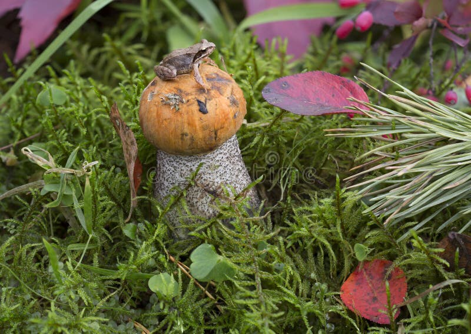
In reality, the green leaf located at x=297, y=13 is 10 mm wide.
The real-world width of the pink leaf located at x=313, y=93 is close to 22 mm.
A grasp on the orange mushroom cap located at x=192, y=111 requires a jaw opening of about 48 mm.
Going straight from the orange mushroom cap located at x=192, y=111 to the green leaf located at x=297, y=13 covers 187 mm.
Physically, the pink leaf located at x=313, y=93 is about 53 mm in length.
